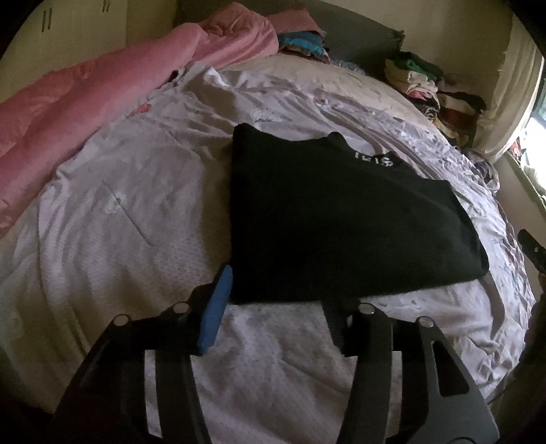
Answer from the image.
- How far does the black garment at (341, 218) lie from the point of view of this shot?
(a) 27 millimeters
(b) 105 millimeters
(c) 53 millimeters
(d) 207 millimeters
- d
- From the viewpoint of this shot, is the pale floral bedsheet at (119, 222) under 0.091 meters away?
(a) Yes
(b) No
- b
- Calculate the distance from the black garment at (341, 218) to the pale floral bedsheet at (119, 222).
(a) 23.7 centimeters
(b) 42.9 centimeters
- a
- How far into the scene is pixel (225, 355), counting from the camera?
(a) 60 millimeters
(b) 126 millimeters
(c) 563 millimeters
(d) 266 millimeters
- b
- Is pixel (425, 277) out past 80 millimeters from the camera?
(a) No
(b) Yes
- b
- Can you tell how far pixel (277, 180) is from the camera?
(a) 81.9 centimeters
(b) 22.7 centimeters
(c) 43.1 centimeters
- b
